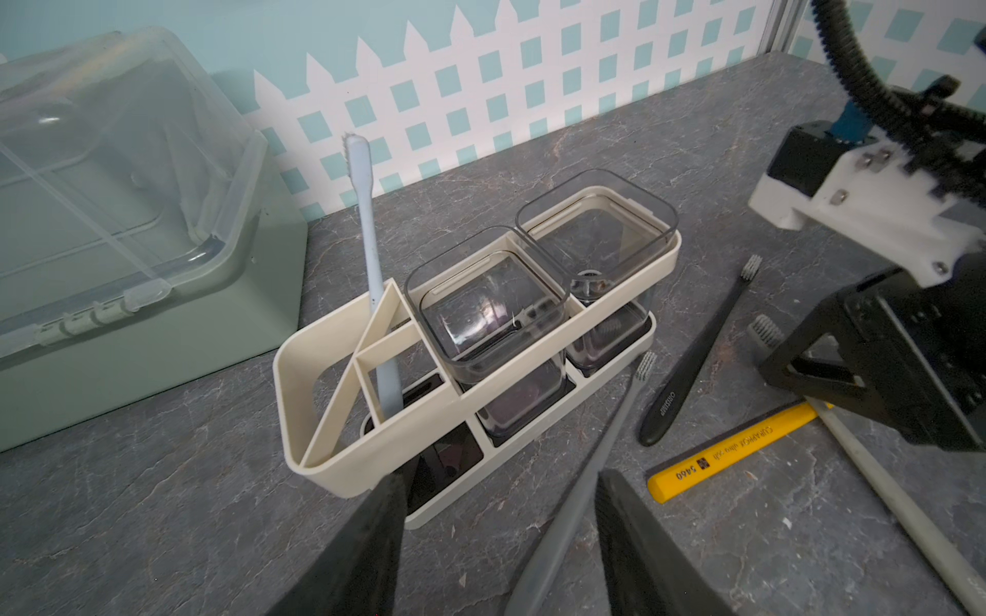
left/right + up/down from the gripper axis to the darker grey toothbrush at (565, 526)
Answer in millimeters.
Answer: Right 40 millimeters, down 119 millimeters.
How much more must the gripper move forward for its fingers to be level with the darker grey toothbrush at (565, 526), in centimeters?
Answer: 6.4 centimeters.
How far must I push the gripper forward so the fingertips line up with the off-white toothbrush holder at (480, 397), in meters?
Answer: 0.065 meters.
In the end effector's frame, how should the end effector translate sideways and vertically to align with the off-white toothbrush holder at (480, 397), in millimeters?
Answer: Left 8 millimeters, down 26 millimeters.
